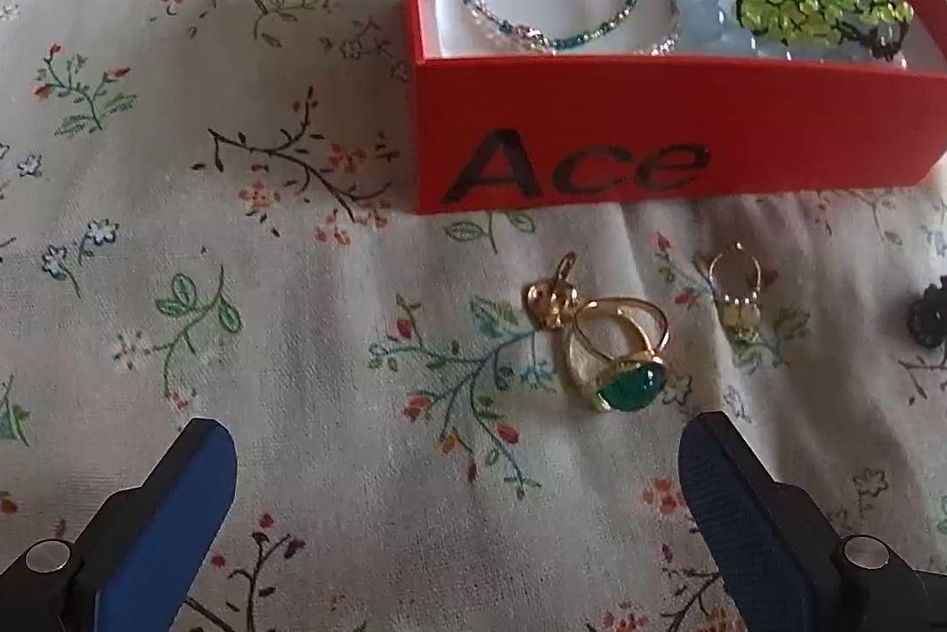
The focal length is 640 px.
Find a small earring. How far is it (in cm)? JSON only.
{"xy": [740, 312], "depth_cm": 16.6}
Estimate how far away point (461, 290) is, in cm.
16.1
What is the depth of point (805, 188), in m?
0.183
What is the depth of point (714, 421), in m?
0.099
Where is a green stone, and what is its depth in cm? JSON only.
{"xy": [639, 386], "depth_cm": 14.2}
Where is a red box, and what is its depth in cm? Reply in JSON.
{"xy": [510, 128], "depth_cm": 14.5}
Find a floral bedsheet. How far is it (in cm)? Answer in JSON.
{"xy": [92, 152], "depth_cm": 16.4}
